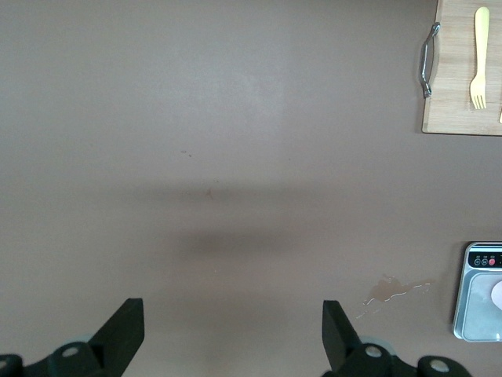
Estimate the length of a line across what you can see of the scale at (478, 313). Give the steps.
Physical size ≈ 19.6 cm
Opposite edges: (477, 243), (477, 341)
Apparent size = 341 - 243 = 98 px
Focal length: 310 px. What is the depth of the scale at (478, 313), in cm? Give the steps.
Depth = focal length · physical size / apparent size = 310 · 19.6 / 98 = 62.0 cm
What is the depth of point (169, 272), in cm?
55.9
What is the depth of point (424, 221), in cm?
57.3
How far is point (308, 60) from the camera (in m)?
0.506
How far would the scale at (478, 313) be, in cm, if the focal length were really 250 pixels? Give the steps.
Depth = focal length · physical size / apparent size = 250 · 19.6 / 98 = 50.0 cm
